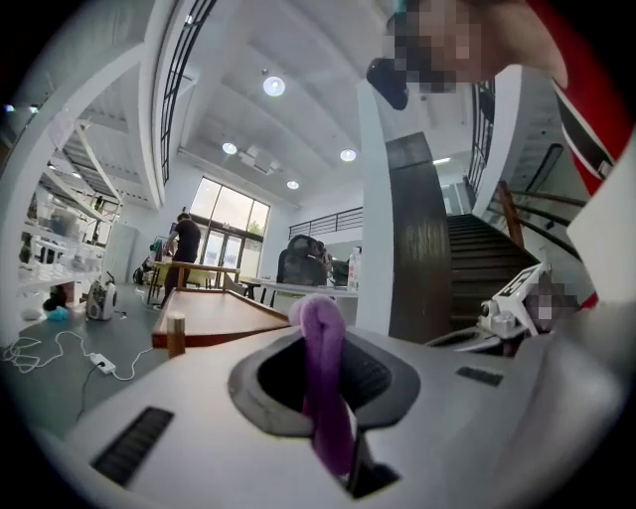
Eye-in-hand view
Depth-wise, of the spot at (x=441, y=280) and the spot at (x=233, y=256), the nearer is the spot at (x=441, y=280).
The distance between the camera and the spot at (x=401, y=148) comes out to 39.8 centimetres.
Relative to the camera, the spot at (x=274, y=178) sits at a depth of 595.0 centimetres.
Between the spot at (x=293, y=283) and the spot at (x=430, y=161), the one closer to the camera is the spot at (x=430, y=161).
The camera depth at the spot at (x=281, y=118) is 369.1 centimetres.
